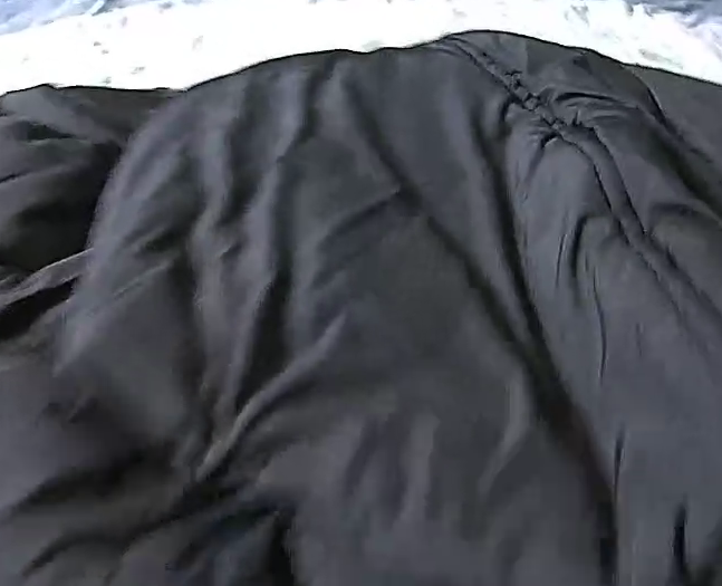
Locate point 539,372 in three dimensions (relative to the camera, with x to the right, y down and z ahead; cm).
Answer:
(4.3, 1.8, 16.0)

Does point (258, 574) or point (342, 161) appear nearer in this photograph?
point (258, 574)

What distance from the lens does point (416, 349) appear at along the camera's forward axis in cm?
16.5

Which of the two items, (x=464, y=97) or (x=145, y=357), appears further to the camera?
(x=464, y=97)

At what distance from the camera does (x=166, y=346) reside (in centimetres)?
17.4

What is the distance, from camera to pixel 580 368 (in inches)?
6.19

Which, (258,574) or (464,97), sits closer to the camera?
(258,574)

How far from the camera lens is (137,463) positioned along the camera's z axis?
159mm

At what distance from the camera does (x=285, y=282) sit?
178 millimetres

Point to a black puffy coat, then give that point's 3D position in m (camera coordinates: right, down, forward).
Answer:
(449, 353), at (0.021, 0.014, 0.164)

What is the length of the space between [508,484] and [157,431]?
0.086 meters

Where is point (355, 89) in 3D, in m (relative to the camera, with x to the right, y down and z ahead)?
(-0.002, -0.070, 0.228)

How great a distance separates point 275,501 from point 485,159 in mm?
118

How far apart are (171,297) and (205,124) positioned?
2.83 inches

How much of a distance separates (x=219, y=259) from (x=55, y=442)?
0.217 ft

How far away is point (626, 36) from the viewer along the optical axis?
2.271 ft

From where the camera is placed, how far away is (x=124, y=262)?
0.192 metres

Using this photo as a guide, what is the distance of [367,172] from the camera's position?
0.200 m
